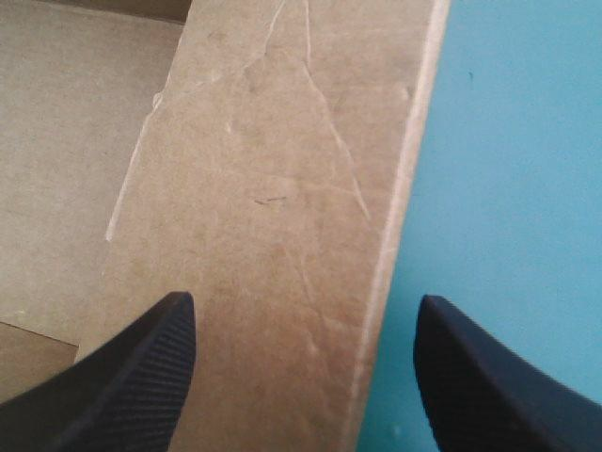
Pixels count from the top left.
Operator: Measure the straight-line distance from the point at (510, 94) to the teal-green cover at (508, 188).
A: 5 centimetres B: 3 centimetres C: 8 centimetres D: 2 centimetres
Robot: A
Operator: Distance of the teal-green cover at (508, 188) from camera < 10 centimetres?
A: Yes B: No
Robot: B
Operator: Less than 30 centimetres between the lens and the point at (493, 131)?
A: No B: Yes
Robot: B
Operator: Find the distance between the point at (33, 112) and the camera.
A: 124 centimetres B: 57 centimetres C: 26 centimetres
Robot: C
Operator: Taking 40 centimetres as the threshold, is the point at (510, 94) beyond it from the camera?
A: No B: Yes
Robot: A
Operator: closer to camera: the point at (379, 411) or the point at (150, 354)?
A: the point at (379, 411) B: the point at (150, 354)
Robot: B
